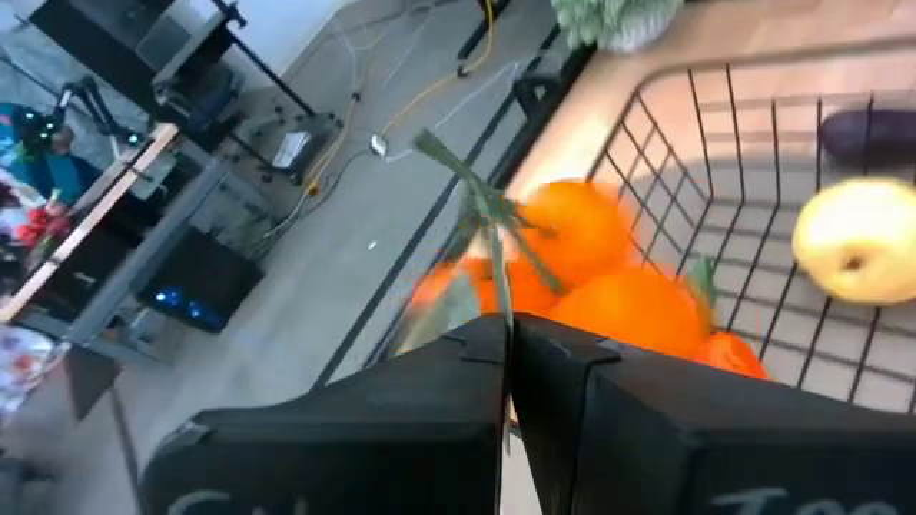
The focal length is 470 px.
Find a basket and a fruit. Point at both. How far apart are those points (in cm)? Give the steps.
Basket: at (713, 156), depth ≈ 42.9 cm
Fruit: at (853, 238), depth ≈ 26.1 cm
Gap across the image ≈ 8.5 cm
Depth gap = 42.9 - 26.1 = 16.8 cm
Straight-line distance = √(gap across the image² + depth gap²) = √(8.5² + 16.8²) = 18.8 cm
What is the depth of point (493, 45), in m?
2.525
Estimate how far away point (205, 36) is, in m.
2.593
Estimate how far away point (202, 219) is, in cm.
250.4
